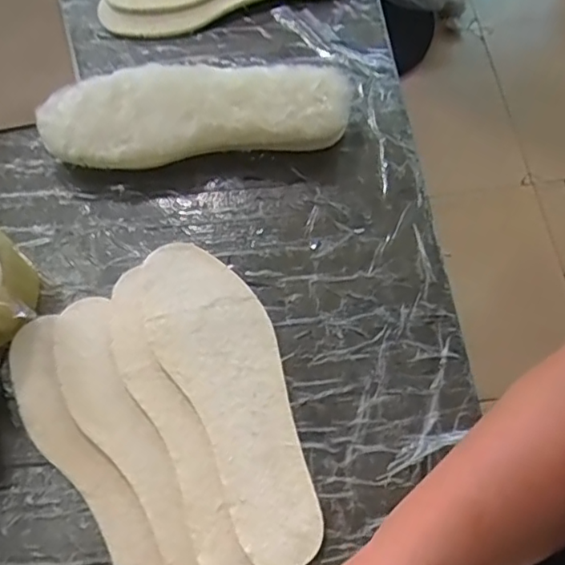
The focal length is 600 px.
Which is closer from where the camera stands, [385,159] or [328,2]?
[385,159]

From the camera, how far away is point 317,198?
0.56 metres

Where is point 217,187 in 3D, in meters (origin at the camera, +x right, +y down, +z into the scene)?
(-0.060, -0.089, 0.562)

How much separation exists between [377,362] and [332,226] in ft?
0.43

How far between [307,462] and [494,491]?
0.22 meters

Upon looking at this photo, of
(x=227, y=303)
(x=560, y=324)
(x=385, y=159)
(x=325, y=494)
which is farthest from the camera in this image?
(x=560, y=324)

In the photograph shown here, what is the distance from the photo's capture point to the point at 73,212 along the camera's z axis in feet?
1.83

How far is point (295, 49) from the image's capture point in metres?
0.62

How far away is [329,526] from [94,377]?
0.719 ft

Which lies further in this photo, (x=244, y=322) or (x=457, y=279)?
(x=457, y=279)

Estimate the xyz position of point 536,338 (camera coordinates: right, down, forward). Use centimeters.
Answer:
(58.7, 13.0, 136.7)

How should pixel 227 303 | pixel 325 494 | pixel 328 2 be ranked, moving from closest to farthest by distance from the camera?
pixel 325 494 < pixel 227 303 < pixel 328 2

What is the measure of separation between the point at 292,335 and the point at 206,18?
0.34 metres

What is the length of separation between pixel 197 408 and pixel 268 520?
100mm

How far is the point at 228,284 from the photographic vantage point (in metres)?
0.52

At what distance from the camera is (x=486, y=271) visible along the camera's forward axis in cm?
141.1

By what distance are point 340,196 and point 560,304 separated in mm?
977

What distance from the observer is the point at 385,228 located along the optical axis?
54.5cm

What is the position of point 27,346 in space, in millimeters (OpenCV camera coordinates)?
(-211, 53, 500)

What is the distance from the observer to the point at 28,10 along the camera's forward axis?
0.60 metres

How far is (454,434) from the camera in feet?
1.54

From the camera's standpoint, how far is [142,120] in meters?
0.54
